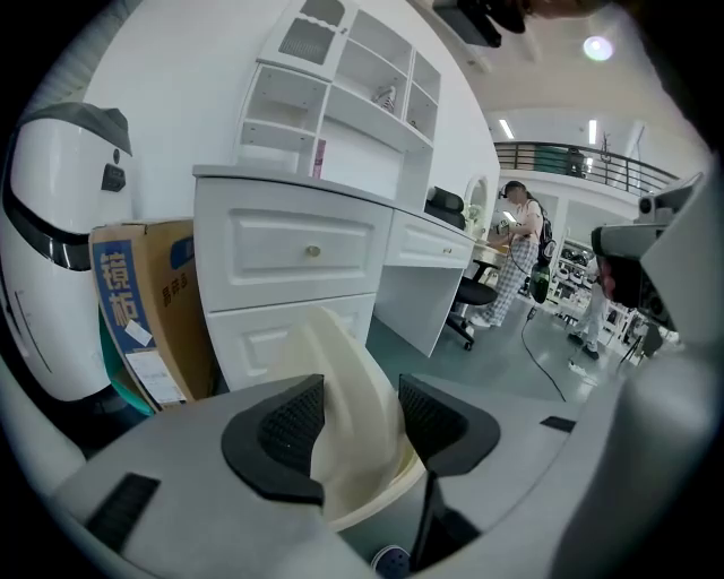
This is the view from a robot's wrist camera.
depth reading for the white cabinet at (294, 260): 30.8 cm.
3D distance between the spot at (437, 258) and the white cabinet at (294, 260): 50.2 cm.
estimated depth of the spot at (246, 359): 31.7 cm.
depth offset the spot at (389, 183) relative to the spot at (372, 277): 64.5 cm.
distance camera to the spot at (437, 258): 59.8 cm.
